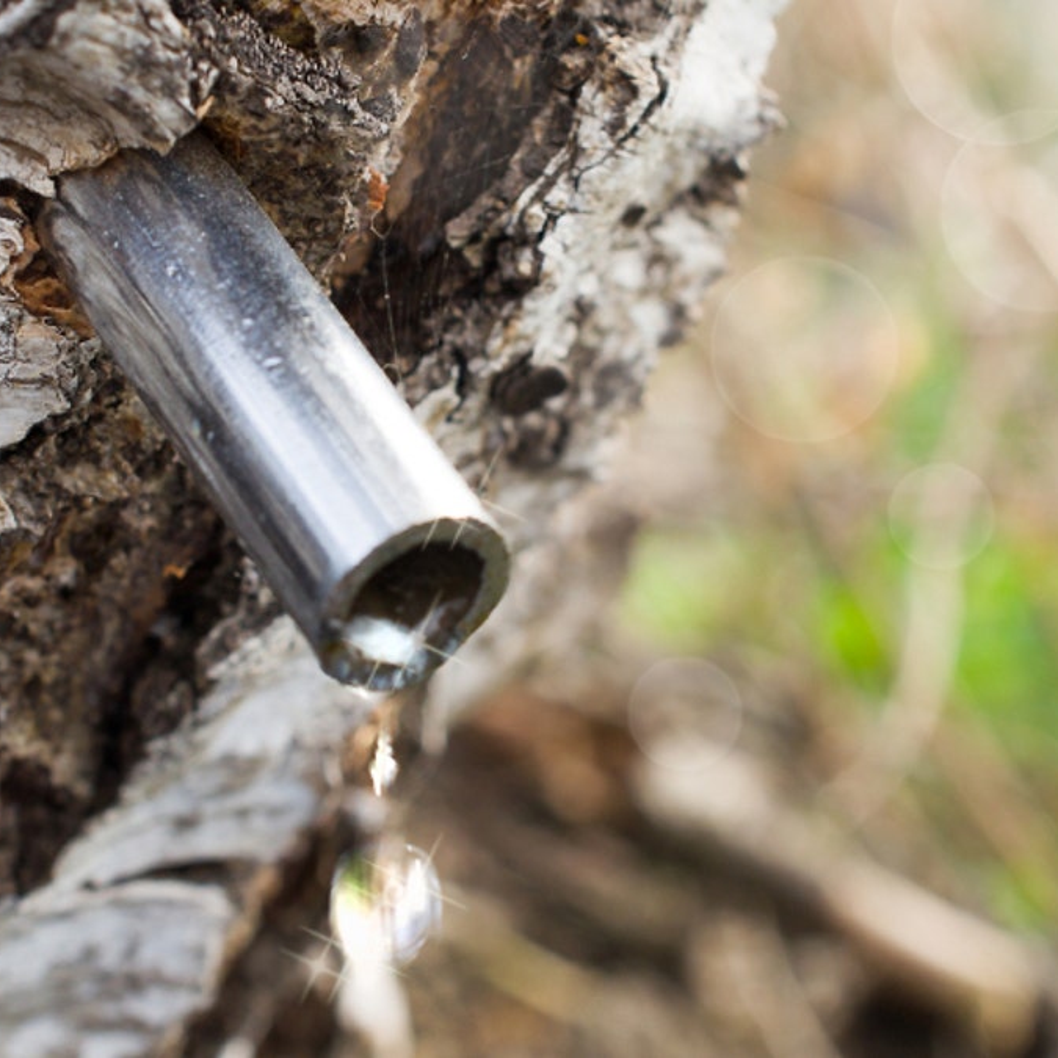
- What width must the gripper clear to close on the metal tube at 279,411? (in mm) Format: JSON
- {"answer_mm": 11}
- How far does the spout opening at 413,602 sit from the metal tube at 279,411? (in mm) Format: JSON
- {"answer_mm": 13}
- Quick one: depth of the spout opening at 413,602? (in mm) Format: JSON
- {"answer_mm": 95}
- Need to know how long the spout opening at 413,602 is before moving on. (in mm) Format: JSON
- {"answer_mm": 12}
